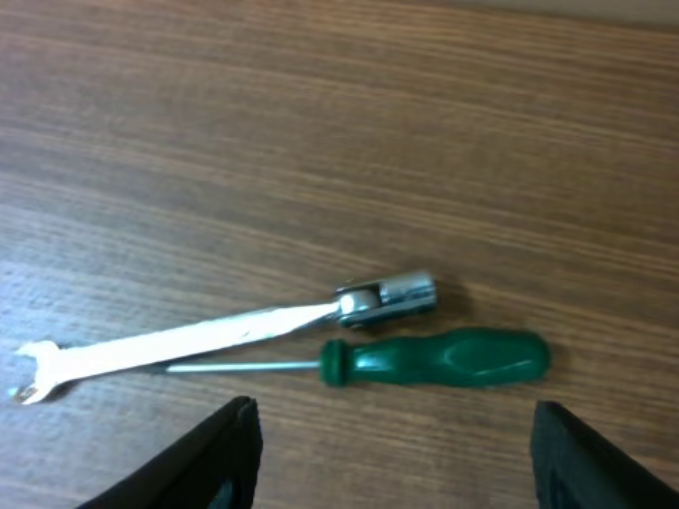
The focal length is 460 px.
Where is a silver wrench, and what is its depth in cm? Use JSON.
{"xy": [381, 299], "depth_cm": 15.1}
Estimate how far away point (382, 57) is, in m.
0.20
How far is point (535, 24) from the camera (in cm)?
20.2
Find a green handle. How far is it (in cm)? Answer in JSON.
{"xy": [466, 358], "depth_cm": 14.9}
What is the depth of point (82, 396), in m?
0.16
